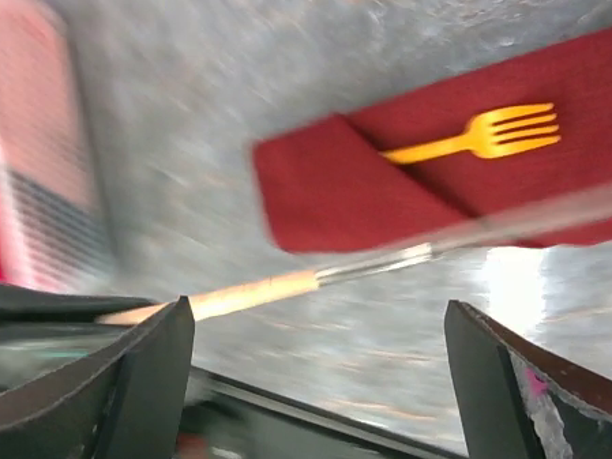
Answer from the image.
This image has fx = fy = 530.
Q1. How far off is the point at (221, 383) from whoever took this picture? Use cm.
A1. 49.9cm

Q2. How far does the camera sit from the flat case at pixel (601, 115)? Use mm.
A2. 223mm

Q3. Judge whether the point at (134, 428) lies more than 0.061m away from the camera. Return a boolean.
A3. True

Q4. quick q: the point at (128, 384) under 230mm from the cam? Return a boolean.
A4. True

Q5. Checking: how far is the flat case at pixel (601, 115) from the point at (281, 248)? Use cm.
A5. 21.9cm

